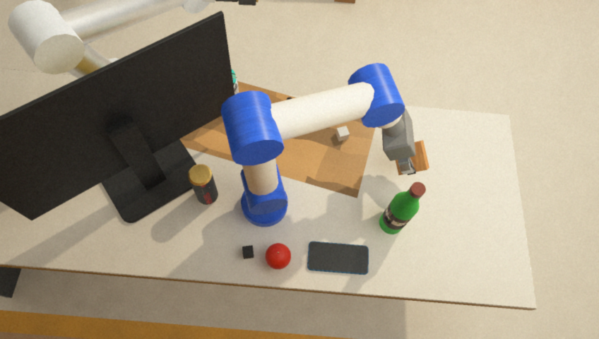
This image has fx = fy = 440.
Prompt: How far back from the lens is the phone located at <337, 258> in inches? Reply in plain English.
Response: Around 41.6 inches.

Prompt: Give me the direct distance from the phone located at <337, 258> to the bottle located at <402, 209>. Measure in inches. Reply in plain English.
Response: It's about 8.1 inches.

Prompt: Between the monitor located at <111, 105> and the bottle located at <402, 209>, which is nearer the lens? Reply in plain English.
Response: Looks like the monitor.

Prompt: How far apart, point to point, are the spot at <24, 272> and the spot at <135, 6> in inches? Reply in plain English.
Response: approx 46.0 inches

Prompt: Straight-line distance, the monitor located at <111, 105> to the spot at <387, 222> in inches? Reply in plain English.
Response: About 25.4 inches apart.

